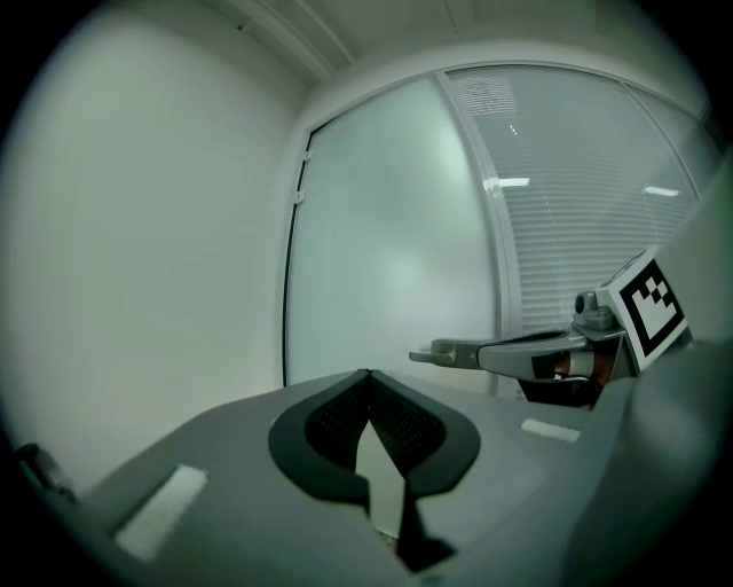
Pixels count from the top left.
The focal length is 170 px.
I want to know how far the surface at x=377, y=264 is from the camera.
56.5 cm
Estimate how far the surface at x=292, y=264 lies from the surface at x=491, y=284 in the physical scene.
82.1 cm
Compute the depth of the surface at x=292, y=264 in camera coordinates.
81.5 cm
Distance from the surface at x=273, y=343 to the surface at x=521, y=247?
104.0 cm
